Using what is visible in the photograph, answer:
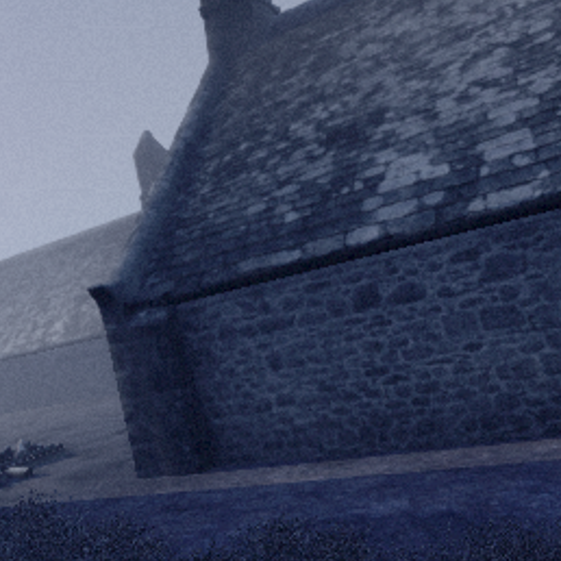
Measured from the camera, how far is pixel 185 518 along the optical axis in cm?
845

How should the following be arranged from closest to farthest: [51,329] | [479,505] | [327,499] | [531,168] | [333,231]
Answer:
[479,505] → [327,499] → [531,168] → [333,231] → [51,329]

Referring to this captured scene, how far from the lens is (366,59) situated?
44.3ft

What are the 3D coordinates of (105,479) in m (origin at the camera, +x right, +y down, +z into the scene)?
(-3.10, 3.50, 11.81)

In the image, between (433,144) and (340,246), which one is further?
(433,144)

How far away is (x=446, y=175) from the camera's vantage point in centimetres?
1017

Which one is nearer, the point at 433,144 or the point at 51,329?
the point at 433,144

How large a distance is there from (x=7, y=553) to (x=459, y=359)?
20.1 feet

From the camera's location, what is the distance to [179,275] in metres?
11.4

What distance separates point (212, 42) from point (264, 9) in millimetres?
1480

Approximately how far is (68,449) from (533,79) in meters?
12.5

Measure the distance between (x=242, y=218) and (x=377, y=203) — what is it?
7.78 ft

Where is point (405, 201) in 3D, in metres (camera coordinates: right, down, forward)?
(1.62, -1.09, 10.17)

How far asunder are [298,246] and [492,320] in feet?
9.03

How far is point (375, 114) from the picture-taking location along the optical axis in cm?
1208

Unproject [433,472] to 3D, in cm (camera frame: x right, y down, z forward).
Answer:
(169, 225, 861)

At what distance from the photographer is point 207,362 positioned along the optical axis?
11112 mm

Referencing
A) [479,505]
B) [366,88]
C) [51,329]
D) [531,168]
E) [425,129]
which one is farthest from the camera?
[51,329]

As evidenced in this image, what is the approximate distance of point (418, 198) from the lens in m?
10.1

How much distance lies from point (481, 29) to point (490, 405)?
21.0 ft

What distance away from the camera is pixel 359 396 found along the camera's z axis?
10229 mm

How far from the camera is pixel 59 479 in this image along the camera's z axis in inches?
497

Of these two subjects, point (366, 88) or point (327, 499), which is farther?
point (366, 88)
